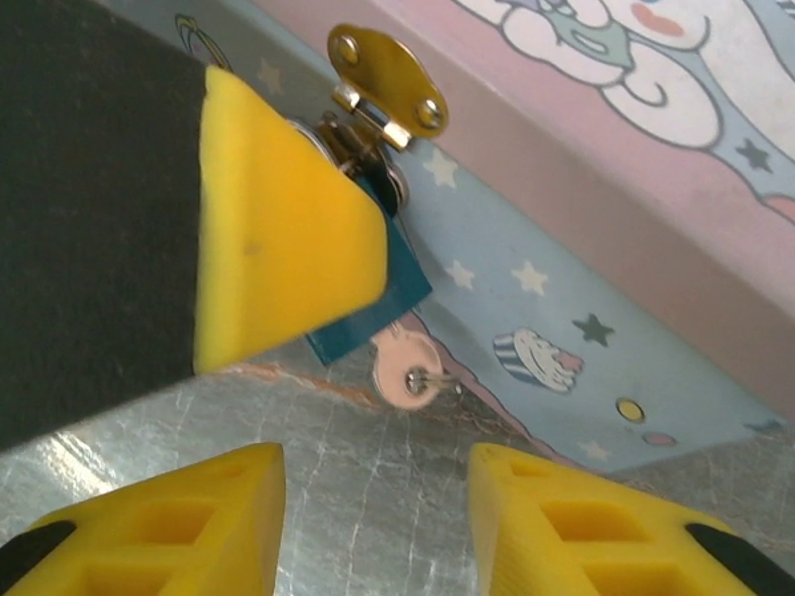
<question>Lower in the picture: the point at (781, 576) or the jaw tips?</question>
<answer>the point at (781, 576)</answer>
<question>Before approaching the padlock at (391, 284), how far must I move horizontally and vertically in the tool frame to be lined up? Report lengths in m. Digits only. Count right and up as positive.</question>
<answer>[0.002, 0.031]</answer>
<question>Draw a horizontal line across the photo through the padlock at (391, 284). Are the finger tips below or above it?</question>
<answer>below</answer>
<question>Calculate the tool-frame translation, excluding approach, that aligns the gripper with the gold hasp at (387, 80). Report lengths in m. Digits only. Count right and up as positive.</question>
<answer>[0.001, 0.064]</answer>
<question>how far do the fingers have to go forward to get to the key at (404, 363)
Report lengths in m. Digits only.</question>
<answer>0.009</answer>
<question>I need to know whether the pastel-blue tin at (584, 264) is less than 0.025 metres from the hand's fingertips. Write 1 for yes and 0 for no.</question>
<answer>0</answer>
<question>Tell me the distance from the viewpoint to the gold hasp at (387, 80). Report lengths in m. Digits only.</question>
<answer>0.078</answer>
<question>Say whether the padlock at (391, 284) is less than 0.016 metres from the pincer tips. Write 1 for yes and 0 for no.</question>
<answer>0</answer>
